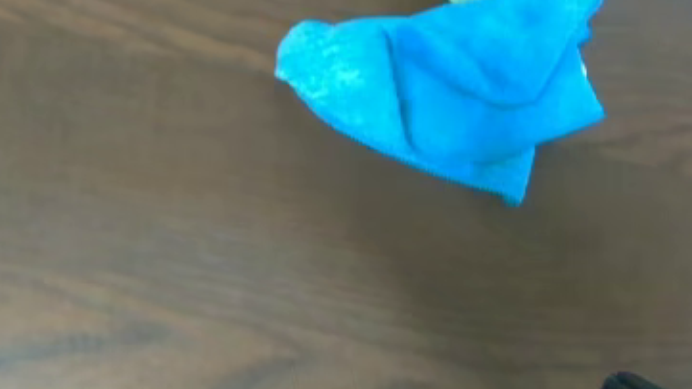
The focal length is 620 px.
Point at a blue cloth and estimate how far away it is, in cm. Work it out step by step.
Position in the image: (453, 85)
Endpoints: (432, 9), (491, 190)
Apparent span = sqrt((491 - 432)**2 + (190 - 9)**2) = 190 px
True span ~ 13.3 cm
Depth = focal length * true span / apparent span = 620 * 13.3 / 190 = 43.4 cm
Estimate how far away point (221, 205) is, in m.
0.386
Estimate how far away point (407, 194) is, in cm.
40.7
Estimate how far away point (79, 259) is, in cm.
36.1
